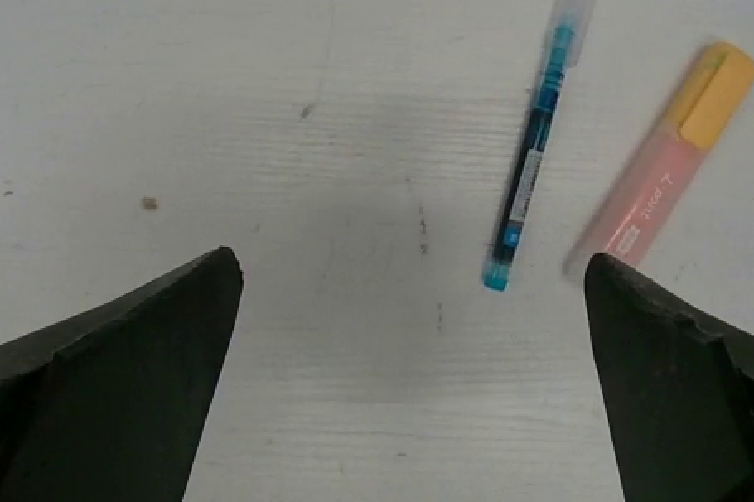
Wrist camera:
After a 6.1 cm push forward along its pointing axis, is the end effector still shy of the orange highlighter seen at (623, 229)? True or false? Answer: true
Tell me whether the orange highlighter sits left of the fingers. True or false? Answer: false
